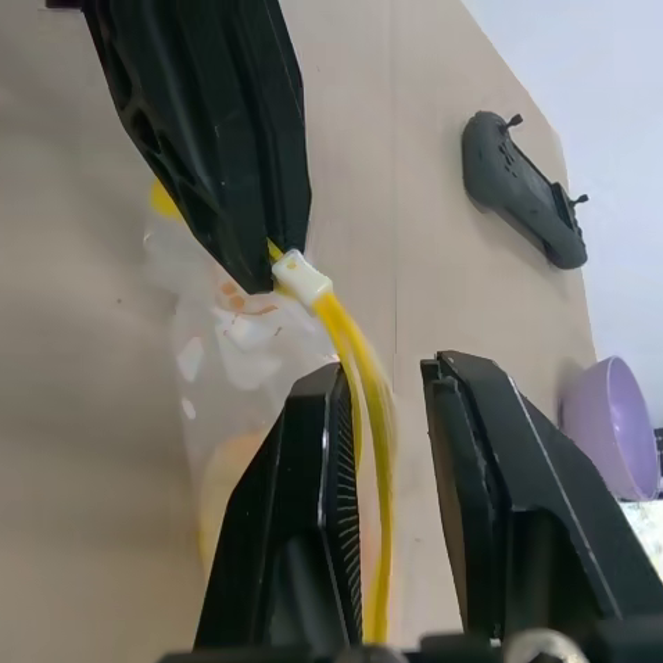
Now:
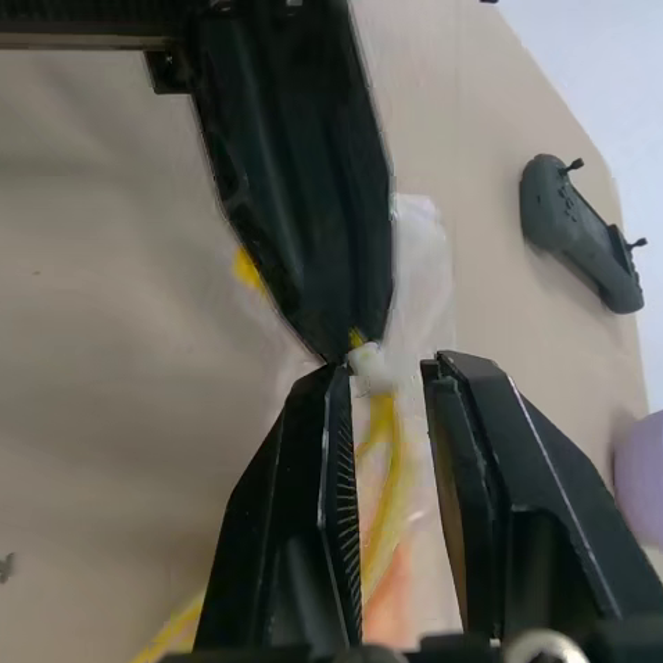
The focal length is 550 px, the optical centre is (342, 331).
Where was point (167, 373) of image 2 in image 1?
[95, 325]
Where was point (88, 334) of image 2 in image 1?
[5, 285]
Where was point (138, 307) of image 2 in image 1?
[60, 257]
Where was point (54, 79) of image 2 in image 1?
out of view
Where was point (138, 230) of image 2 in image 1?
[56, 178]
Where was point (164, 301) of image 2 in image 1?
[89, 251]
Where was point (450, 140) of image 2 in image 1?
[388, 96]
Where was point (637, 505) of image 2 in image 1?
[584, 449]
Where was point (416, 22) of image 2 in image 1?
out of view
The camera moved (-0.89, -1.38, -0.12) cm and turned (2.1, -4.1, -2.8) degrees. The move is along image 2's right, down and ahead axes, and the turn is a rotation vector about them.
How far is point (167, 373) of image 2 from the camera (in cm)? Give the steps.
In image 1: (95, 325)
Lens distortion: small
Without the rotation = (95, 325) rotated by (-2.1, 4.1, 2.8) degrees = (141, 334)
Disparity in y = 334 - 373 = -39 px
Pixels from centre = 334 - 331 = 3 px
Depth = (focal length * move down - pixels from centre * move ahead) / disparity = (550 * (-1.38) - 3 * (-0.12)) / (-39) = (-759 - (-0.36)) / (-39) = -758.64 / (-39) = 19.5 cm
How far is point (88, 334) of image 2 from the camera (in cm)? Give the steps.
In image 1: (5, 285)
Lens distortion: small
Without the rotation = (5, 285) rotated by (-2.1, 4.1, 2.8) degrees = (60, 292)
Disparity in y = 292 - 334 = -42 px
Pixels from centre = 292 - 331 = -39 px
Depth = (focal length * move down - pixels from centre * move ahead) / disparity = (550 * (-1.38) - (-39) * (-0.12)) / (-42) = (-759 - 4.68) / (-42) = -763.68 / (-42) = 18.2 cm
